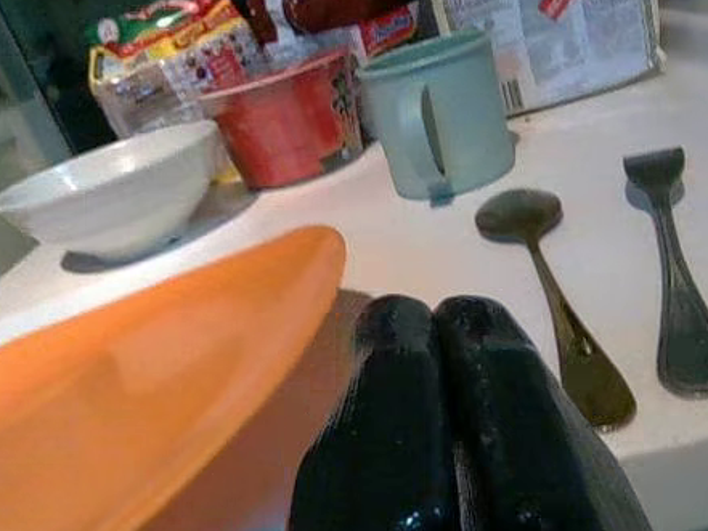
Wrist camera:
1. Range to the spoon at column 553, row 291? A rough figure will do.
That's 232 millimetres.
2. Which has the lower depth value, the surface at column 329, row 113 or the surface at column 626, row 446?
I'd say the surface at column 626, row 446.
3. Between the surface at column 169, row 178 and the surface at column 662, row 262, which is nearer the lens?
The surface at column 662, row 262 sits closer.
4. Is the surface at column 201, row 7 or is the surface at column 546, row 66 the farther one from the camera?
It would be the surface at column 201, row 7.
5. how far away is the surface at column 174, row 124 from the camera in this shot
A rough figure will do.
It's about 564 millimetres away.
